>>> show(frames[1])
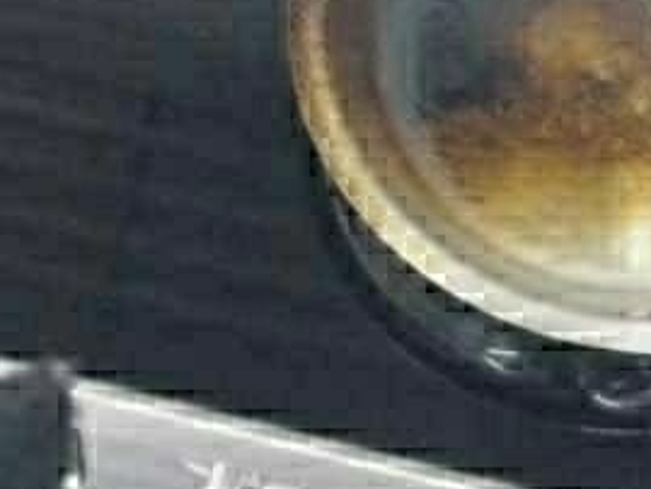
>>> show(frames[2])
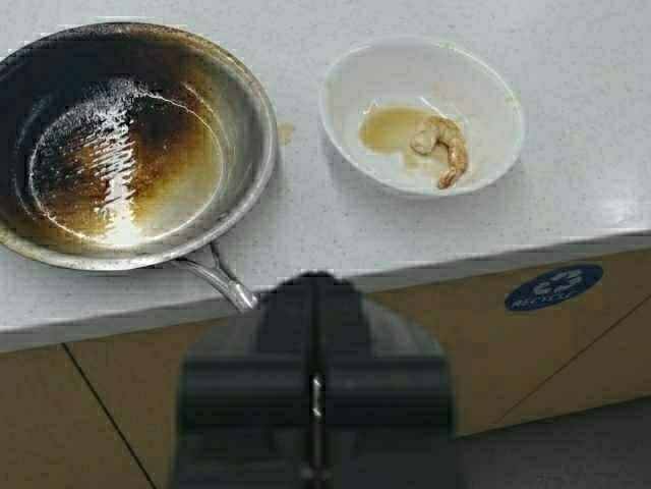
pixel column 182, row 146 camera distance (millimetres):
472
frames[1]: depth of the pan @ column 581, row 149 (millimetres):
469
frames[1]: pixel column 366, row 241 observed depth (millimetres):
450
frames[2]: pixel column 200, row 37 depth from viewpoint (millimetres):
475
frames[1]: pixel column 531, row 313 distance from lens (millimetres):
422
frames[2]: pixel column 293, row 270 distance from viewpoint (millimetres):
452
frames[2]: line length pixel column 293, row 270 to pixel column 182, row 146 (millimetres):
118
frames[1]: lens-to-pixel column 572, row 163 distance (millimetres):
466
